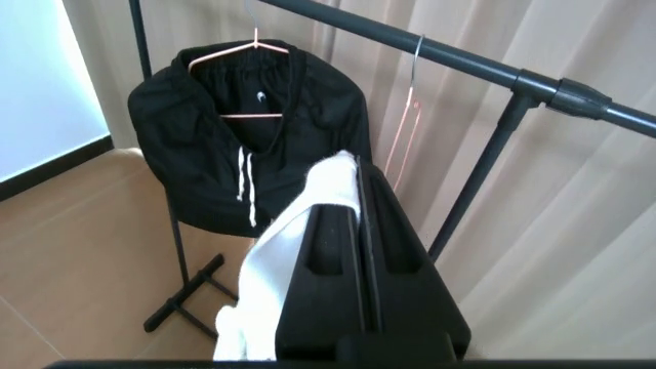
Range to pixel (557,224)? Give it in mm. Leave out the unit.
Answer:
819
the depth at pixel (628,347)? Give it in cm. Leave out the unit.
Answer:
87.9
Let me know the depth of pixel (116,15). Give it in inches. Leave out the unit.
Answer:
51.3
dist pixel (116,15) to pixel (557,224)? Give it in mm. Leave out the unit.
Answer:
1668
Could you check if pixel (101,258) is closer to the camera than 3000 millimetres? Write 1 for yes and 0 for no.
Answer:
1
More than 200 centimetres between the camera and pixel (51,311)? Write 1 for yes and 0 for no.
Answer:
0
